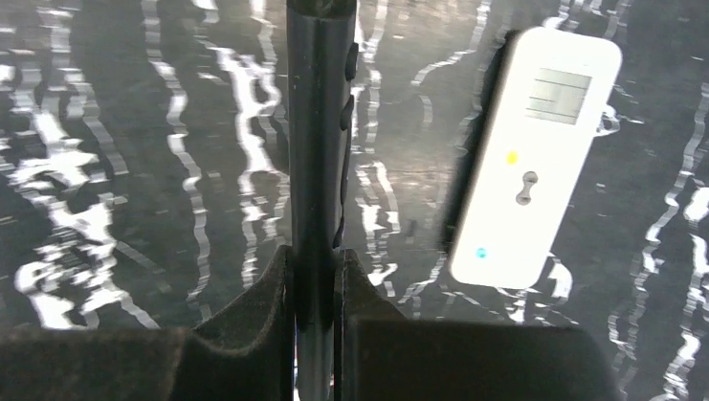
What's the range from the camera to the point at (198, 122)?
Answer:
8.2 in
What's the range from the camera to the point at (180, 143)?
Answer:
8.3 in
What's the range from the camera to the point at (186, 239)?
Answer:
9.1 in
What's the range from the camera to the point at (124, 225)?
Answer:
8.8 in
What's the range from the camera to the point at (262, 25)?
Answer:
7.7 in
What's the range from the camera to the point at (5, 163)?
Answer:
8.2 in
